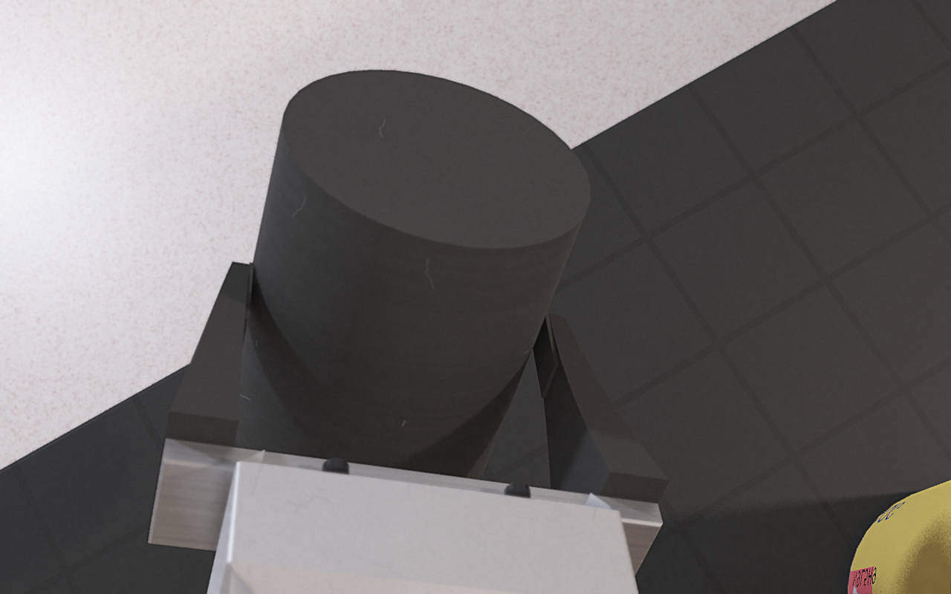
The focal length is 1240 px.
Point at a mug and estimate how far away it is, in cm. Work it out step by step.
Pixel: (403, 271)
Endpoints: (255, 245), (549, 305)
Apparent size = sqrt((549 - 255)^2 + (305 - 245)^2) = 300 px
Physical size: about 6.5 cm
Distance from the camera = focal length * physical size / apparent size = 1240 * 6.5 / 300 = 26.9 cm
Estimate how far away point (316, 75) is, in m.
1.23
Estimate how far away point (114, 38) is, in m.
1.24
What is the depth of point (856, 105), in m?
0.45
